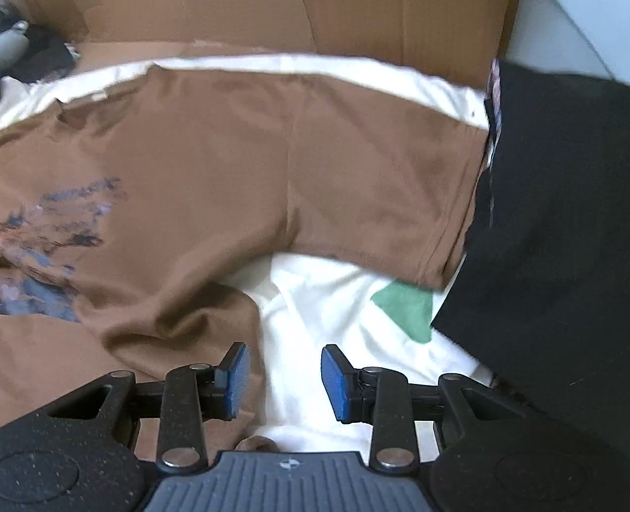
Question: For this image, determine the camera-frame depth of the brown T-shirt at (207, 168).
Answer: Somewhere near 34.2 centimetres.

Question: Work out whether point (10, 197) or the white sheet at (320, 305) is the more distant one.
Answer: That's point (10, 197).

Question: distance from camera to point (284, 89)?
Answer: That's 38.3 centimetres.

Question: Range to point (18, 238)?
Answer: It's 32.7 centimetres away.

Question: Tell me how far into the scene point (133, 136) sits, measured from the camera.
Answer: Looks like 37.7 centimetres.

